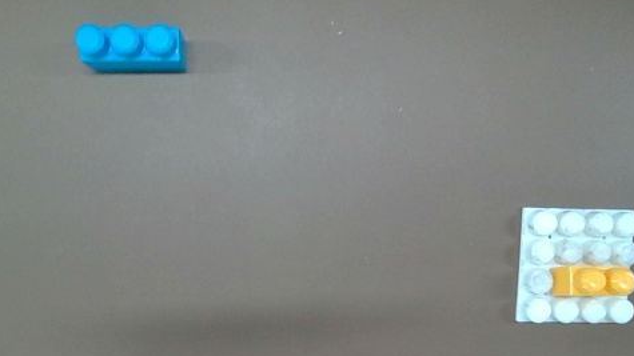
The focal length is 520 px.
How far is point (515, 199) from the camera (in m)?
0.566
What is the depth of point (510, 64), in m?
0.550
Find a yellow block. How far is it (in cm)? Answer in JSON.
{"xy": [573, 279], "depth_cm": 55.0}
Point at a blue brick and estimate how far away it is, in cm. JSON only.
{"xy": [123, 48], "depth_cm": 47.6}
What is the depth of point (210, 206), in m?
0.545
